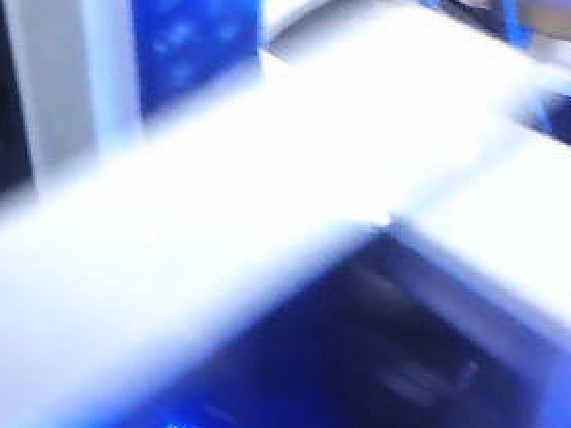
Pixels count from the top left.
The depth of the surface at (516,9) is 0.656 m.
The camera is separated from the surface at (547,94) by 0.655 m.
Along the camera's viewing axis, the surface at (238,38) is 0.300 m out.
